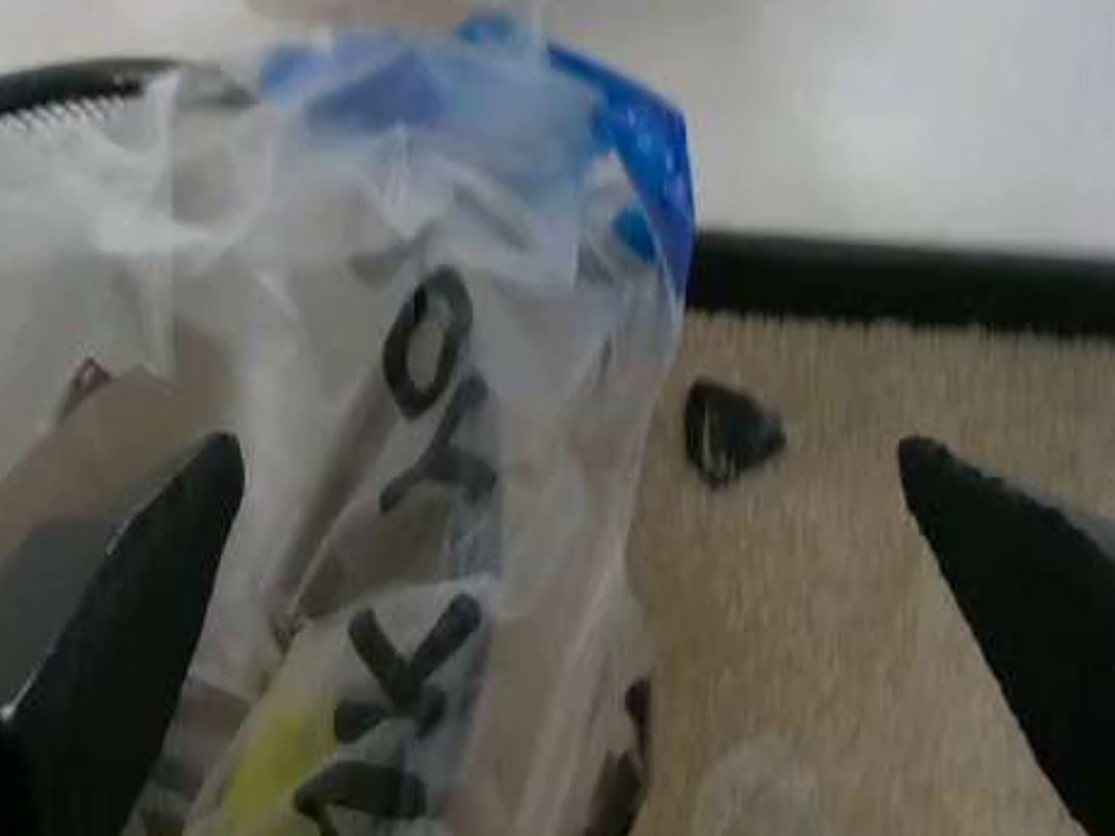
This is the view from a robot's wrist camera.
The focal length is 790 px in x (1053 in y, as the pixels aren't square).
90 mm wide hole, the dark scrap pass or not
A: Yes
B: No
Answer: A
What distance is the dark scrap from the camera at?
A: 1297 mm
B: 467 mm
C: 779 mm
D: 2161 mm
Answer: B
